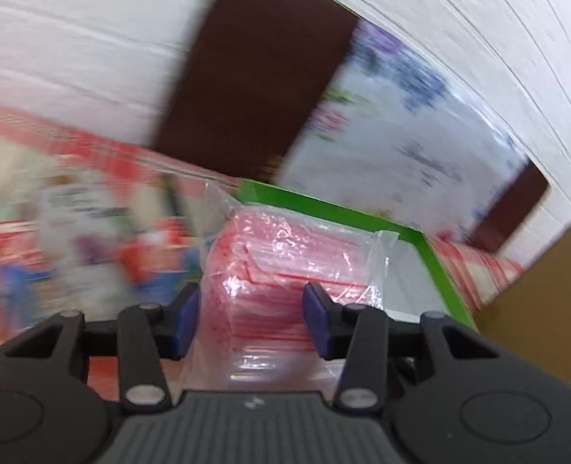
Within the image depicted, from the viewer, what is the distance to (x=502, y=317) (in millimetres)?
395

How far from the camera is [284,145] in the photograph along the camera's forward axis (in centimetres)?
45.0

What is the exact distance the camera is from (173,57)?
35.4 cm

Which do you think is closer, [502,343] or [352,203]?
[502,343]

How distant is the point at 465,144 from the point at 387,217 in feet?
0.60

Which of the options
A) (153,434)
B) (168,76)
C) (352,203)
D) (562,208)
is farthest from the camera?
(562,208)

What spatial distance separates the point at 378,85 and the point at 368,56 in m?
0.04

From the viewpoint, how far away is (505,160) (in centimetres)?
59.0

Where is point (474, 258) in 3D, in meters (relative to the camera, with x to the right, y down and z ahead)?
(0.415, 0.063, 0.717)

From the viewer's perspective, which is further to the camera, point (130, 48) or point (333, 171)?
point (333, 171)

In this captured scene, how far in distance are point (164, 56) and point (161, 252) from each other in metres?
0.24

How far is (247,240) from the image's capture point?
0.15 m

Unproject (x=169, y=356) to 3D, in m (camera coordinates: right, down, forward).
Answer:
(-0.032, 0.035, 0.094)

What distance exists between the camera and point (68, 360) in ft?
0.22

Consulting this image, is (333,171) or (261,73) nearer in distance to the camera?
(261,73)

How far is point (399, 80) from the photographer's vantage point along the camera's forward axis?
420 mm

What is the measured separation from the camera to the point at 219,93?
0.38 m

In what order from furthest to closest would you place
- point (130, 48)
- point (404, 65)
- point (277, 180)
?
point (277, 180)
point (404, 65)
point (130, 48)

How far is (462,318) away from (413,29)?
0.36 m

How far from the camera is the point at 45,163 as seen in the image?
291mm

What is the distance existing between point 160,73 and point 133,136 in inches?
3.48

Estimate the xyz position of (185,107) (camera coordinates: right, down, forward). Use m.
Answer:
(-0.113, -0.142, 0.387)

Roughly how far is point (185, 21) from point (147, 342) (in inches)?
14.14
